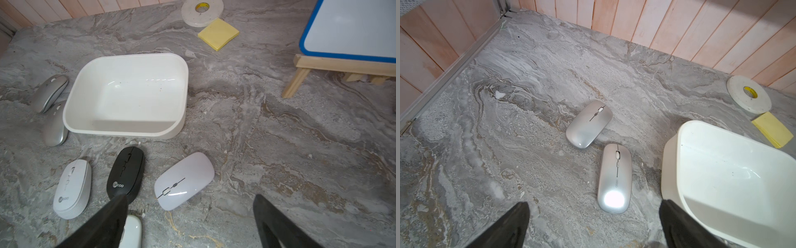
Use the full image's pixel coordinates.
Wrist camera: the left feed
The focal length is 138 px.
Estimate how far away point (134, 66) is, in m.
0.327
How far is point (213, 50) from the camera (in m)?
0.361
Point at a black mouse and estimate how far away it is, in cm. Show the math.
Position in the image: (126, 171)
Endpoints: (111, 170), (142, 178)
Apparent span = sqrt((142 - 111)^2 + (178 - 170)^2) = 32 px
Physical span: about 6.0 cm
Depth = focal length * physical span / apparent span = 138 * 6.0 / 32 = 25.9 cm
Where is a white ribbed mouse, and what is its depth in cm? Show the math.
Position in the image: (72, 188)
Endpoints: (58, 185), (90, 193)
Apparent span = sqrt((90 - 58)^2 + (193 - 185)^2) = 33 px
Physical span: about 6.3 cm
Depth = focal length * physical span / apparent span = 138 * 6.3 / 33 = 26.3 cm
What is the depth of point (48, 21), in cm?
56.9
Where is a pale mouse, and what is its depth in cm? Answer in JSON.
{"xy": [184, 180], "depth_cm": 23.9}
